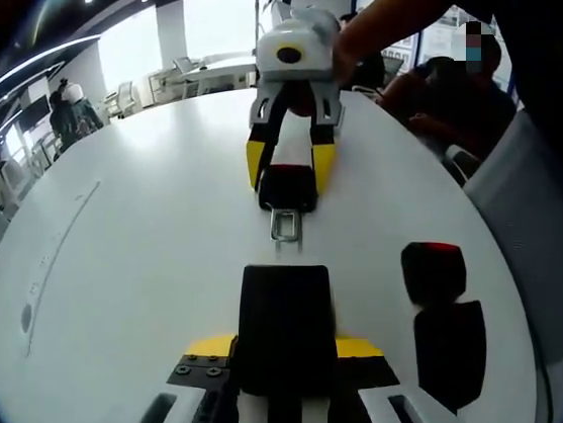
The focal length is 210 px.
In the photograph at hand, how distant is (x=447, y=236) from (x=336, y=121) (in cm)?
16.4

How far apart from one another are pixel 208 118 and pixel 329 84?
0.905 feet

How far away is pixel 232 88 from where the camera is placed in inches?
91.41

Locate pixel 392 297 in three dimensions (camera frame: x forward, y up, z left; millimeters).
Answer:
(135, -62, -83)

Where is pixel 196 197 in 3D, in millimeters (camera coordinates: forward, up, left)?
(212, 16, 89)

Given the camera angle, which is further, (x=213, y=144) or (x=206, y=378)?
(x=213, y=144)

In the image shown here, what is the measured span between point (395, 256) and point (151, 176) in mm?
298

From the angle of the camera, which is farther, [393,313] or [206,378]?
[393,313]

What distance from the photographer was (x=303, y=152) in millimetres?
271

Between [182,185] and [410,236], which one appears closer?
[410,236]

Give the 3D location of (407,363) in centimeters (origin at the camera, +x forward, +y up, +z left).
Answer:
(9.8, -9.9, -8.6)

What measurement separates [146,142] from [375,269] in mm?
425

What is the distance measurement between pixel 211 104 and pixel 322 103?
14.88 inches

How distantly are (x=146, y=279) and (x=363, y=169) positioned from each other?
258mm

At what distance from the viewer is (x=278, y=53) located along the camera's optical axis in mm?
171

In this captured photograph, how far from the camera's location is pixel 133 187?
235mm

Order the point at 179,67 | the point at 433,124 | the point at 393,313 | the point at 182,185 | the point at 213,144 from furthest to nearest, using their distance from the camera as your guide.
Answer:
the point at 179,67 > the point at 433,124 > the point at 213,144 > the point at 182,185 > the point at 393,313

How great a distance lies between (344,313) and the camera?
12.9 centimetres

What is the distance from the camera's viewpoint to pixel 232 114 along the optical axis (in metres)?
0.39

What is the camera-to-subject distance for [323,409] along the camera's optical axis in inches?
3.26

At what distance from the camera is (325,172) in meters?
0.19

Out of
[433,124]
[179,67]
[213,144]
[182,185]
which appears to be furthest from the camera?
[179,67]

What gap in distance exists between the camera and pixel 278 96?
0.21 meters
